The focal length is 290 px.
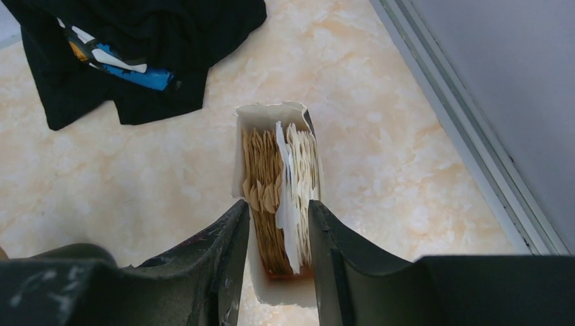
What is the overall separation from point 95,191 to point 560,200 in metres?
0.527

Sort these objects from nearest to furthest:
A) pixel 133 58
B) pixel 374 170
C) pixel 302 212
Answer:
pixel 302 212
pixel 133 58
pixel 374 170

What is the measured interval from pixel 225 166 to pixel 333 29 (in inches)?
8.68

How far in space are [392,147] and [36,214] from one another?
422 mm

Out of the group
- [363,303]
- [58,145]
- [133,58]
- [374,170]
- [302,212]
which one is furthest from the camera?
[58,145]

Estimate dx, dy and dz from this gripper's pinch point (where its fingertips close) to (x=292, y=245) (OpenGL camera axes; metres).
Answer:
(0.007, -0.035, -0.054)

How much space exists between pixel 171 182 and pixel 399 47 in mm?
322

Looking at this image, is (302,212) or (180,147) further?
(180,147)

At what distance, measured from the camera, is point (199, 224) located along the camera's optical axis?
1.074 feet

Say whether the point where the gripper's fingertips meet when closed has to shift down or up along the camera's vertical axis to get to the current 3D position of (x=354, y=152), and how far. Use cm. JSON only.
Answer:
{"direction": "up", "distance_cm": 3.5}

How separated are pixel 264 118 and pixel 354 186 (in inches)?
5.99

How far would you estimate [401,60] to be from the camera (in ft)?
1.178

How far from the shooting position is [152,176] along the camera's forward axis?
343mm

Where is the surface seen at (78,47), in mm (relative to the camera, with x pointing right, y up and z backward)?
(-224, 126, -310)

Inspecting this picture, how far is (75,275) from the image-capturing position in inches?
1.26

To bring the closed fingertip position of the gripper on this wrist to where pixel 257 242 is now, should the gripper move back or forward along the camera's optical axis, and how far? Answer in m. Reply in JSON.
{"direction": "forward", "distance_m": 0.062}

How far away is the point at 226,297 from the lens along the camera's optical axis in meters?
0.089

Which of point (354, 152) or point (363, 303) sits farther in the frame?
point (354, 152)

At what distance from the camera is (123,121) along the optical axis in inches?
13.96

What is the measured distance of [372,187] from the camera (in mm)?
325

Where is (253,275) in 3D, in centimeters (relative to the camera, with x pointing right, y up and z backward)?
(-2.2, -7.1, -18.8)

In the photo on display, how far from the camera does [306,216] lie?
0.211 meters

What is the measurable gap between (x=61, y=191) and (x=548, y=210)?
565 mm

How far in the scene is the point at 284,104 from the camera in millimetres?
219

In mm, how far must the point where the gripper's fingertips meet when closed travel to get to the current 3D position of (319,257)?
47

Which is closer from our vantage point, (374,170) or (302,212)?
(302,212)

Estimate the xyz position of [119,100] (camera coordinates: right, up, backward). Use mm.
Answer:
(-207, 79, -356)
